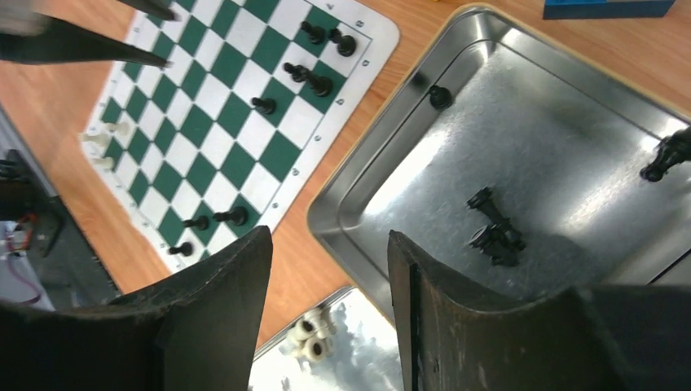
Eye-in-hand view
fingertip plane to the black pawn @ (346,42) ... 20 centimetres
L/R offset to the black pawn @ (346,42) ... right by 1 centimetre
